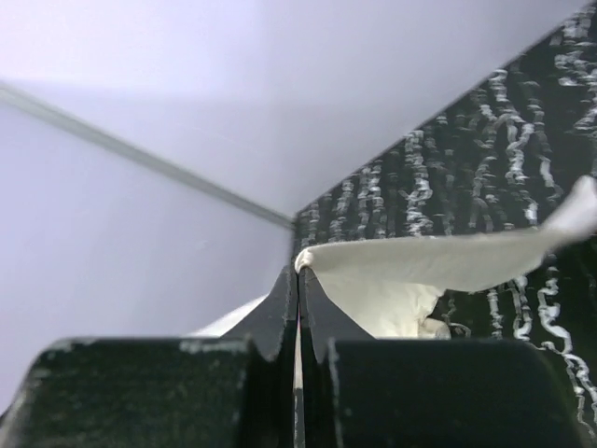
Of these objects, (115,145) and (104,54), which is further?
(115,145)

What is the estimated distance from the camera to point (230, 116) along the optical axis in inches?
35.24

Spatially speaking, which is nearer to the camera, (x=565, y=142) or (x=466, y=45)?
(x=565, y=142)

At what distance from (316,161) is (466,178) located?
43.1 centimetres

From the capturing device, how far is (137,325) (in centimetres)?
89.0

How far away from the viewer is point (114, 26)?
719 mm

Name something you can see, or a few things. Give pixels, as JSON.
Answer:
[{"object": "cream cloth", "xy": [420, 271]}]

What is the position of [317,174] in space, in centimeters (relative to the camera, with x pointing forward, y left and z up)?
(106.2, -4.4, 15.6)

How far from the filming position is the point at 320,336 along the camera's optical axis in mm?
79

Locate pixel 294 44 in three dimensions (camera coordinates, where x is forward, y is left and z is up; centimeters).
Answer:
(72.0, 1.6, 36.4)

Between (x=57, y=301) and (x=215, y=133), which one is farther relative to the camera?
(x=215, y=133)

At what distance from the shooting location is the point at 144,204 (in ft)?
3.314

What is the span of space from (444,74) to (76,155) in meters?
0.919

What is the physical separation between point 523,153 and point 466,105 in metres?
0.208

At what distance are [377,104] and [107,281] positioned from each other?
770mm

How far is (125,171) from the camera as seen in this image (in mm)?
1014

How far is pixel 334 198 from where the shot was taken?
107.8 centimetres

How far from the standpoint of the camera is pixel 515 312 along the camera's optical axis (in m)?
0.523
